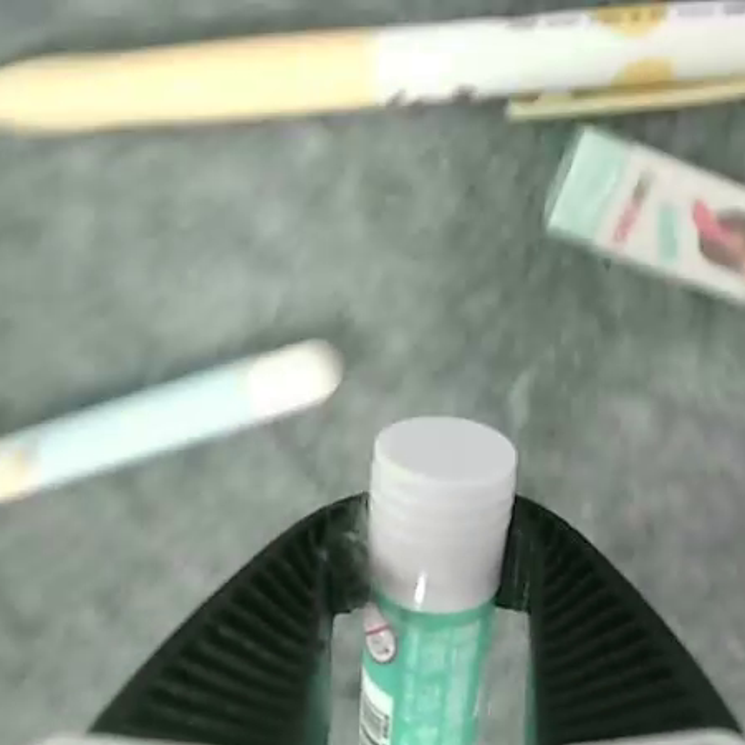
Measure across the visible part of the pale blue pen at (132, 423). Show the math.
Physical span ≈ 1.2 cm
Edge pixels: (124, 396), (143, 458)
Span in the image = √((143 - 124)² + (458 - 396)²) = 65 px
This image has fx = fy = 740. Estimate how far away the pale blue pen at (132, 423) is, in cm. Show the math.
Depth = focal length · physical span / span in the image = 740 · 1.2 / 65 = 13.7 cm
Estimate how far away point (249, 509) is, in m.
0.160
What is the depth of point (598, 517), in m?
0.160
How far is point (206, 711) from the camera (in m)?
0.082
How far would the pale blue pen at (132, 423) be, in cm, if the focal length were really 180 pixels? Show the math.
Depth = focal length · physical span / span in the image = 180 · 1.2 / 65 = 3.3 cm
